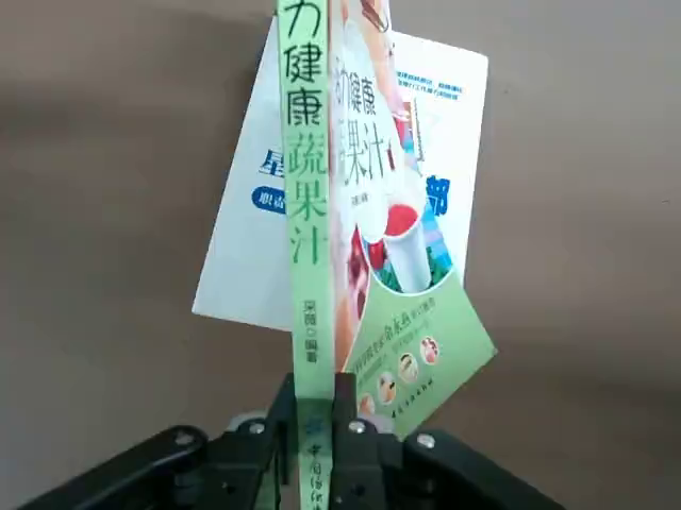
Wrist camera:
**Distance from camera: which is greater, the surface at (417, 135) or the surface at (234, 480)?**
The surface at (417, 135).

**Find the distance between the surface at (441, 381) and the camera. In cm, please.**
Roughly 28.7 cm.

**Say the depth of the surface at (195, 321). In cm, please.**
Roughly 29.0 cm.

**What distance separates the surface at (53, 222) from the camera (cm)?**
Roughly 28.7 cm.

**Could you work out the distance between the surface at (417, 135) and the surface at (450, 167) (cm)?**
Roughly 3.4 cm.

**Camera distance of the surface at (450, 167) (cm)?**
Roughly 30.2 cm.

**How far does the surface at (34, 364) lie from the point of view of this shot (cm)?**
Roughly 26.6 cm.

